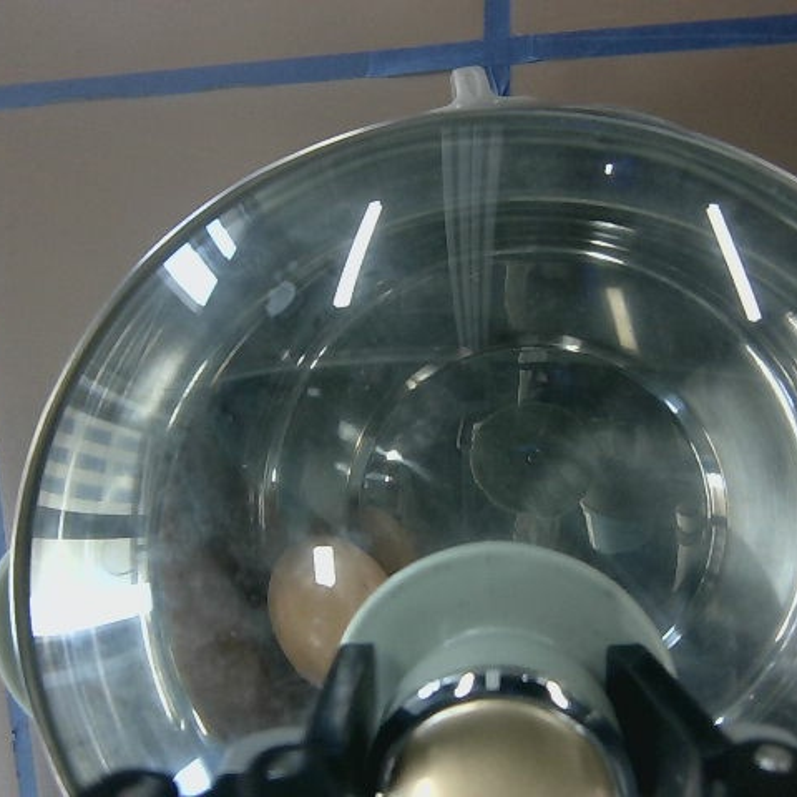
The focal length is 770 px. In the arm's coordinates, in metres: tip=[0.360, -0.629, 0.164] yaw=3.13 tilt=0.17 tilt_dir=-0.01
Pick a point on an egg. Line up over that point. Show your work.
Egg: pixel (324, 576)
Going straight down, the gripper lands at: (492, 681)
Gap right in the image ~ -0.064 m
Gap up in the image ~ -0.009 m (as if seen from straight overhead; perspective puts the point's pixel above the landing spot)
Image right, in the arm's axes = (cos(yaw), sin(yaw)) = (cos(3.13), sin(3.13)) = (-1.000, 0.012)
Image up, in the arm's axes = (-sin(yaw), cos(yaw)) = (-0.012, -1.000)
Move = gap right * image right + gap up * image up = -0.064 * (-1.000, 0.012) + (-0.009) * (-0.012, -1.000) = (0.064, 0.008) m
Goal = tip + move = (0.360, -0.629) + (0.064, 0.008) = (0.424, -0.621) m
Length of the move = sqrt(0.064**2 + 0.008**2) = 0.064 m
Lined up already (within 0.02 m)? 0.064 >= 0.02, so no
